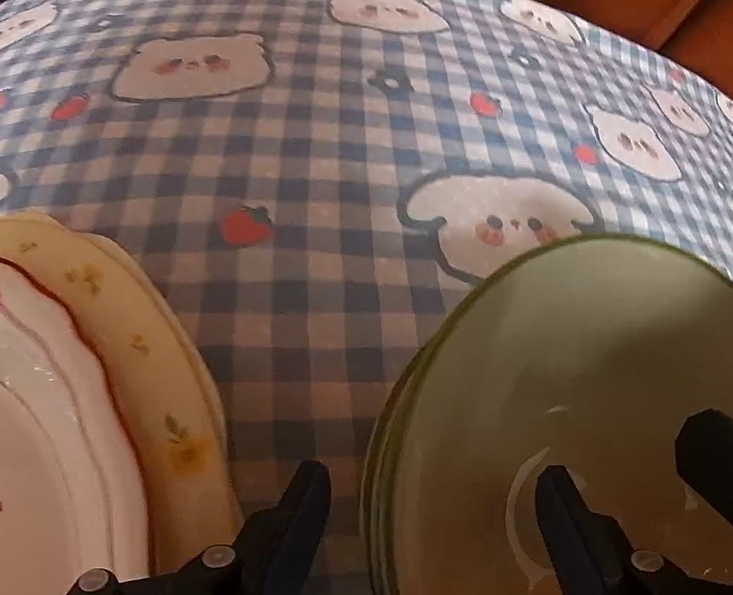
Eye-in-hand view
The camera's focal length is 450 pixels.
From the viewpoint of this photo, the cream flowered plate at <164, 371> is 116 millimetres away.
The picture puts the surface at <97, 556> at a depth of 89 millimetres.
Looking at the surface at <560, 73> and the surface at <310, 48>, the one further back is the surface at <560, 73>.
